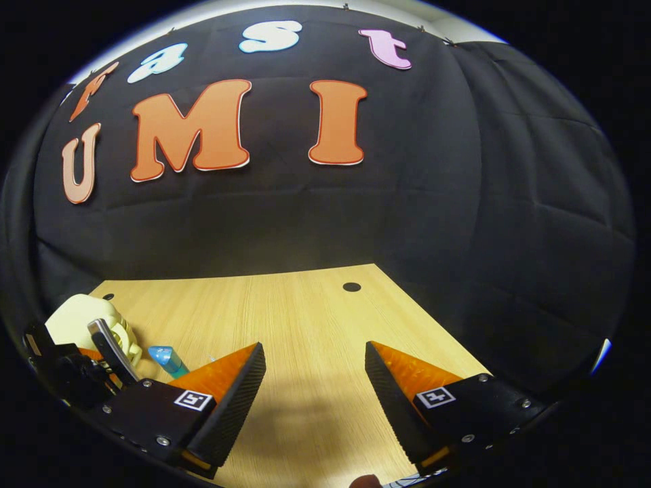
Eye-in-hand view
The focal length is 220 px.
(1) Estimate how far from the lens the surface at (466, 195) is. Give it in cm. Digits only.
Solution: 55.6
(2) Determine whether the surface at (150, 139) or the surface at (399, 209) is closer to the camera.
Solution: surface at (150, 139)
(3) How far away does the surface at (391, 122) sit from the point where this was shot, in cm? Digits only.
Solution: 52.6
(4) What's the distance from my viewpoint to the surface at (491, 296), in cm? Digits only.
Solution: 51.2
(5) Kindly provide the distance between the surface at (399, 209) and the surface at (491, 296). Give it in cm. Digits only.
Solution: 43.7
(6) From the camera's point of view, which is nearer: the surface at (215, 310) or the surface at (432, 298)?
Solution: surface at (215, 310)
